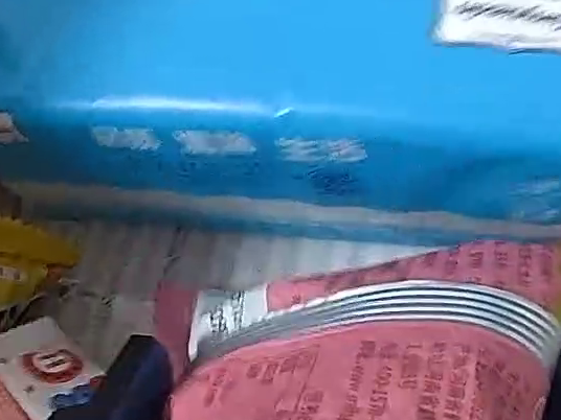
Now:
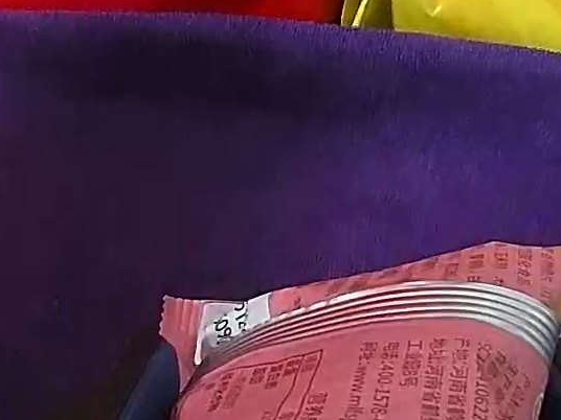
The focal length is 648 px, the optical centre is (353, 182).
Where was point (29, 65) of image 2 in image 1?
out of view
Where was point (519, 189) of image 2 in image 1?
out of view
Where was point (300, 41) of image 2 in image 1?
out of view
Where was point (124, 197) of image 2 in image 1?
out of view
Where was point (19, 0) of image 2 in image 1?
out of view
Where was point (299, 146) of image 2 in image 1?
out of view
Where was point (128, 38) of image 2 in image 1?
out of view
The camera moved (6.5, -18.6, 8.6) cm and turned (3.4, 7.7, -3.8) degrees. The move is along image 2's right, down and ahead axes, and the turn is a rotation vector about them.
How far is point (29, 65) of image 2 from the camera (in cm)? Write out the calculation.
In image 1: out of view, so can't triangulate
Depth ≈ 20.8 cm
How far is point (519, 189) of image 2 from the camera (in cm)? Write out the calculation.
In image 1: out of view, so can't triangulate
Depth ≈ 18.3 cm
